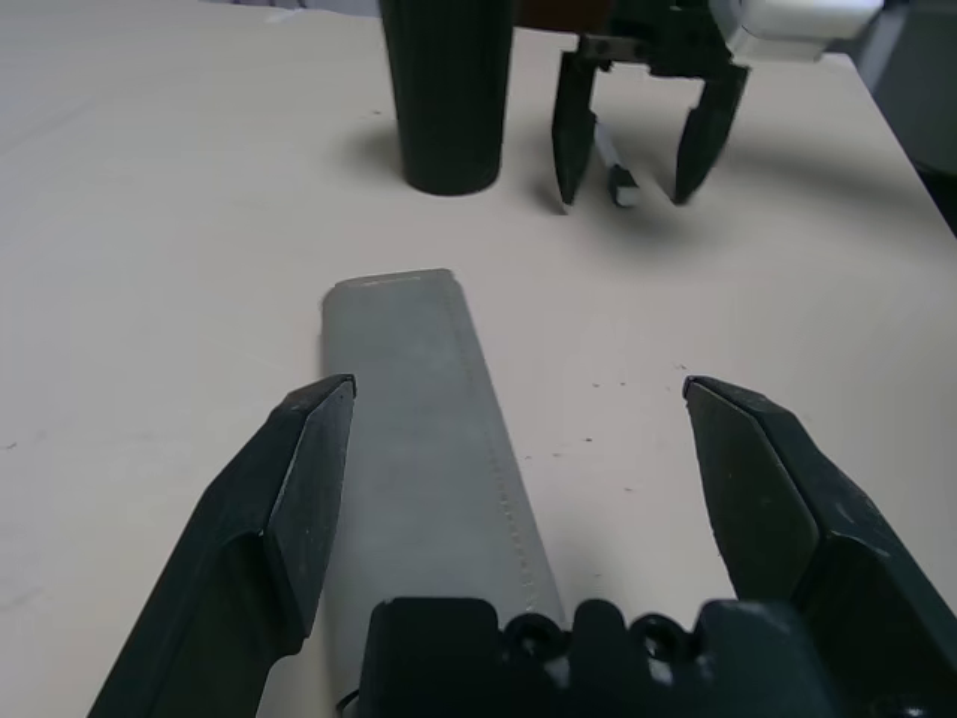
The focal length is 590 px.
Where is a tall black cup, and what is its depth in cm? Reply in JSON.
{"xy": [450, 45], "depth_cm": 28.2}
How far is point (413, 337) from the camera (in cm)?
21.0
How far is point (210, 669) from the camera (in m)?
0.068
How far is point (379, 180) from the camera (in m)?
0.358
